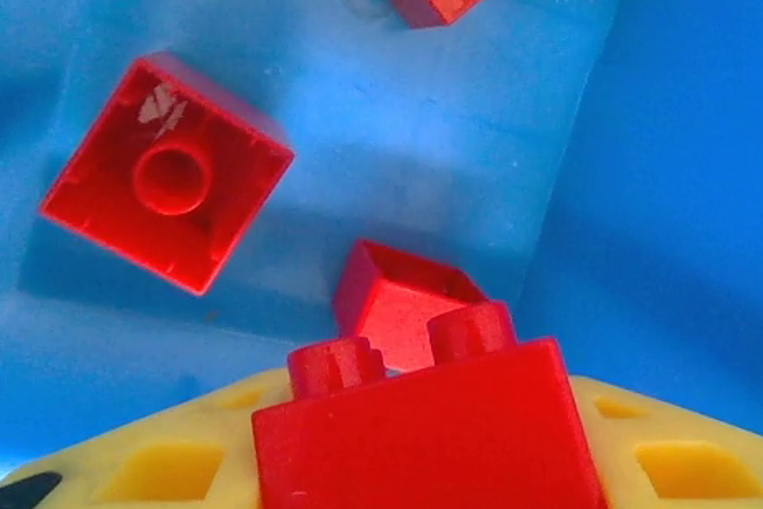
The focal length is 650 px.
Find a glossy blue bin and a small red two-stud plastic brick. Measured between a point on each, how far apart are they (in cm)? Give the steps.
Glossy blue bin: at (697, 195), depth: about 13.8 cm
Small red two-stud plastic brick: at (175, 167), depth: about 12.1 cm
Offset across the image: about 10.5 cm
Depth offset = 13.8 - 12.1 = 1.7 cm
Straight-line distance = sqrt(offset across the image^2 + depth offset^2) = sqrt(10.5^2 + 1.7^2) = 10.6 cm
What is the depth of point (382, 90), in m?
0.17
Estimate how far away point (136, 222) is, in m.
0.12
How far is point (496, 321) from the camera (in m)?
0.07
